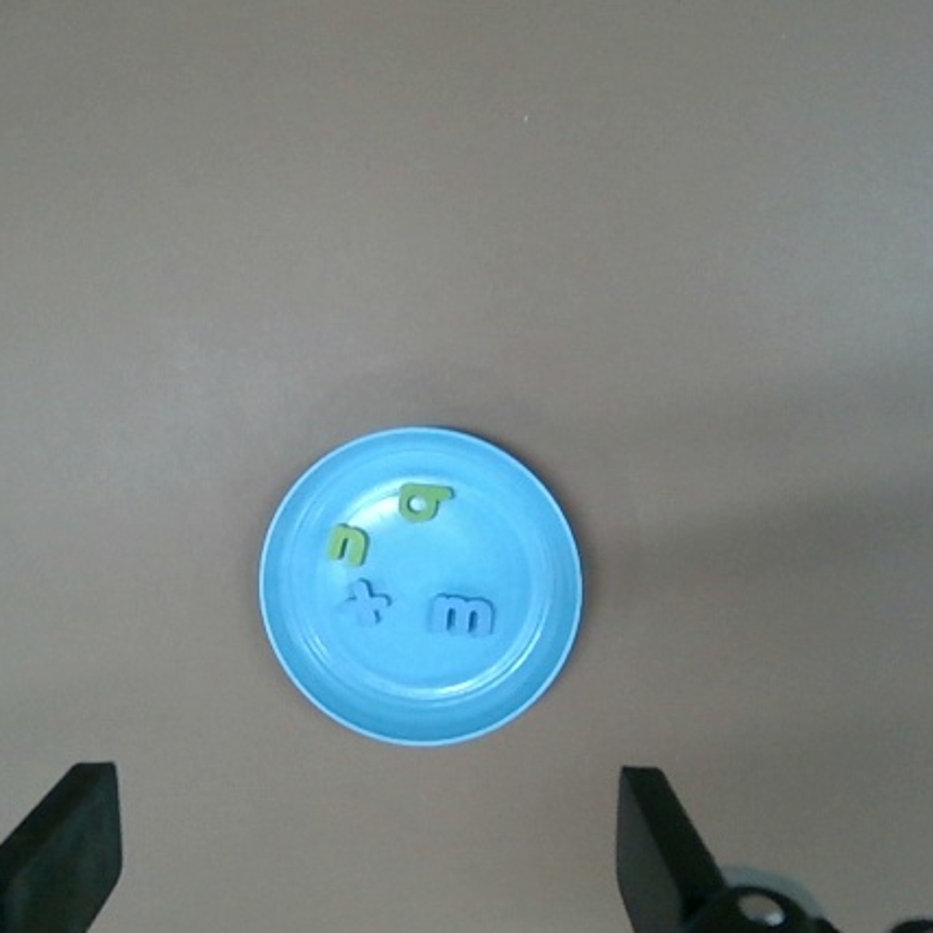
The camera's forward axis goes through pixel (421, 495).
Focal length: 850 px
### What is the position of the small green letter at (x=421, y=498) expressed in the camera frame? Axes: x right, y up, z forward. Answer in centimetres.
(0.0, -0.2, 53.7)

